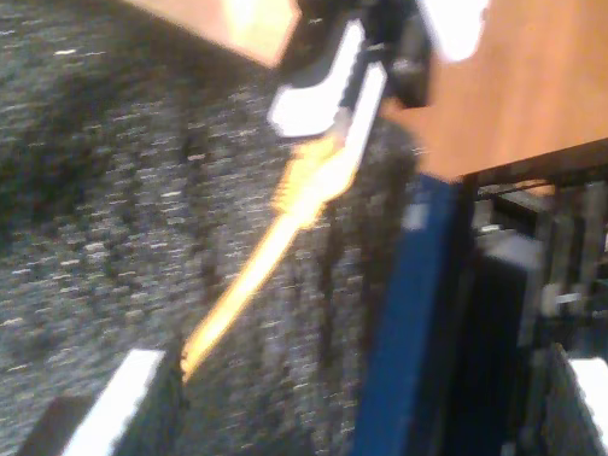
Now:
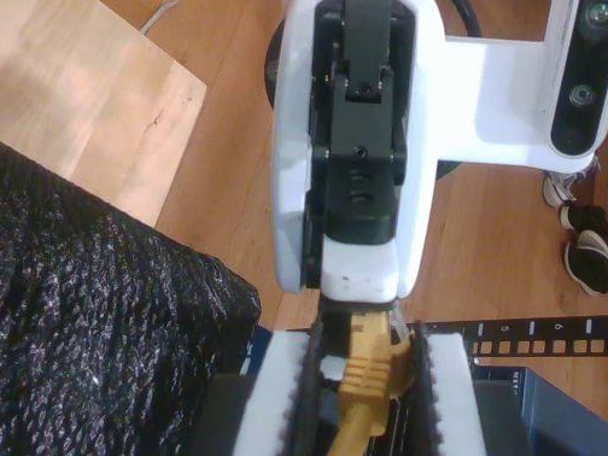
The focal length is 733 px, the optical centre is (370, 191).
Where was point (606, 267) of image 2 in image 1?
out of view
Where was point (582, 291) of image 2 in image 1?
out of view
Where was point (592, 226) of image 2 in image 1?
out of view
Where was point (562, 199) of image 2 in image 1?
out of view
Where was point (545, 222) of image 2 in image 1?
out of view
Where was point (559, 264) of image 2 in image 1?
out of view
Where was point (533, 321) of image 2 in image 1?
out of view
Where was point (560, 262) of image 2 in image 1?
out of view
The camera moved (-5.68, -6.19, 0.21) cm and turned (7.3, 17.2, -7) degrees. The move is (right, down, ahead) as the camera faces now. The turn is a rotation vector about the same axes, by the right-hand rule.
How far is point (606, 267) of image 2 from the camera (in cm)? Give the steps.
Same point in image 1: out of view, so can't triangulate
Depth by eye ≈ 324.8 cm
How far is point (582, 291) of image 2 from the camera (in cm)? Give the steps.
Same point in image 1: out of view, so can't triangulate
Depth by eye ≈ 318.7 cm
